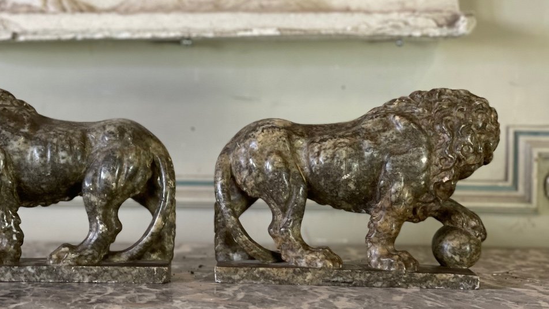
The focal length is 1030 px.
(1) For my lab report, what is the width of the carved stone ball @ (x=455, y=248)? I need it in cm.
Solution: around 5.7 centimetres
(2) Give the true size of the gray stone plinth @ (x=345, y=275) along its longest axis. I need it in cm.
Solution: around 28.4 centimetres
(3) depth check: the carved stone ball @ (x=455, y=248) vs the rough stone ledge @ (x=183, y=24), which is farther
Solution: the rough stone ledge
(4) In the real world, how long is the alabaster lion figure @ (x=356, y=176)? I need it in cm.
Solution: around 31.5 centimetres
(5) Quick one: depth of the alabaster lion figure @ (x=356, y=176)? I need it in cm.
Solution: around 111.7 centimetres
